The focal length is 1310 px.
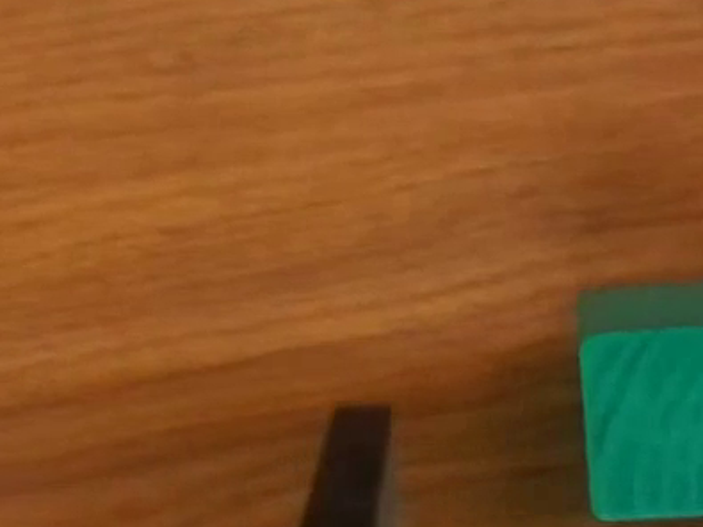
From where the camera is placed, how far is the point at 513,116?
21.5 centimetres

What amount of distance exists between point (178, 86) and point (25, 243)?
0.039 metres

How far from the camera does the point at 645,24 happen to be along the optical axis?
0.208 metres

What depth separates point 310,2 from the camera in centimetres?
21.7

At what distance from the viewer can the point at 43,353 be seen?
24.0 centimetres

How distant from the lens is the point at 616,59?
0.689 ft

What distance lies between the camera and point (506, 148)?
217mm

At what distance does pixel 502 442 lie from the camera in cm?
22.8

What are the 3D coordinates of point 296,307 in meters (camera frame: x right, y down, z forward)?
(-0.009, 0.008, 0.229)

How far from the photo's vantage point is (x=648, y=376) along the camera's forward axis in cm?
19.1

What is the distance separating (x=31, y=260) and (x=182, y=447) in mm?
42

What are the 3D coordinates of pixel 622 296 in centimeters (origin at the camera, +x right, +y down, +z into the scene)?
(4.5, 0.5, 21.2)

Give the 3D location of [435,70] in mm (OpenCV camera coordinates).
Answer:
(14, -32, 216)

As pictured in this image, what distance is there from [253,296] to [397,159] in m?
0.035

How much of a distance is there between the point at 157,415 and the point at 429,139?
70 millimetres

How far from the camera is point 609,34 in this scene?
0.209m

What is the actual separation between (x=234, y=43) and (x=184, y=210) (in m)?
0.030

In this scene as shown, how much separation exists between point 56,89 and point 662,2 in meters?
0.101
